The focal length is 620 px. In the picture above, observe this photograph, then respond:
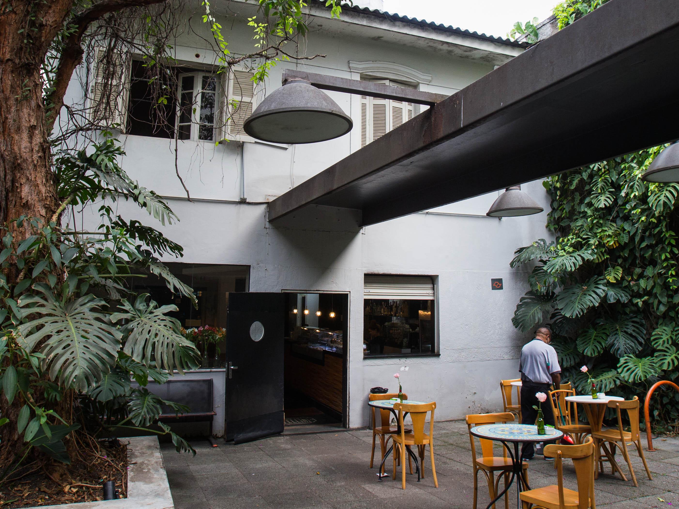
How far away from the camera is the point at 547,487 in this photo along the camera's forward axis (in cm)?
435

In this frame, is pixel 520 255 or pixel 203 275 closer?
pixel 203 275

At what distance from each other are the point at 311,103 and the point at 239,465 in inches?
168

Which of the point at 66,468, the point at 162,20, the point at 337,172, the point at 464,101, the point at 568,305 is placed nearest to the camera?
the point at 464,101

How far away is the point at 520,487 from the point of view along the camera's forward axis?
5.10m

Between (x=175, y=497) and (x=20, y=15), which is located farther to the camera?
(x=175, y=497)

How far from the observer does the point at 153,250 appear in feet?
25.0

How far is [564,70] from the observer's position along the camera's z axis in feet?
11.0

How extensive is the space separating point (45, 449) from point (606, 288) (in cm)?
761

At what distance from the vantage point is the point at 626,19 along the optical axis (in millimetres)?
2985

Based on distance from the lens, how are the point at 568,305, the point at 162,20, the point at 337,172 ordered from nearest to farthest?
the point at 337,172, the point at 162,20, the point at 568,305

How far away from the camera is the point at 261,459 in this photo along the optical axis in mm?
7264

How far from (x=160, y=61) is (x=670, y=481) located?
691cm

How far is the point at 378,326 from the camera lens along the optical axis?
968cm

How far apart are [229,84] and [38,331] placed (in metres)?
5.10

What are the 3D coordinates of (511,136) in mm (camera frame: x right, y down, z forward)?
(1368, -946, 4817)

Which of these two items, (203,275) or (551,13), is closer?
(203,275)

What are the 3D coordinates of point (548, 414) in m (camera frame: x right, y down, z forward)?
(2.55, 1.92, 7.73)

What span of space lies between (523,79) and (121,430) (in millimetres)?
5535

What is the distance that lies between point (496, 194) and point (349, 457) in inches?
222

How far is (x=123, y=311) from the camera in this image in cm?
523

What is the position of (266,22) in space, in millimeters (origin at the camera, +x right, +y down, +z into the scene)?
(-982, -3122, 7981)

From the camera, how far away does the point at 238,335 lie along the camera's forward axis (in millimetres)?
8006
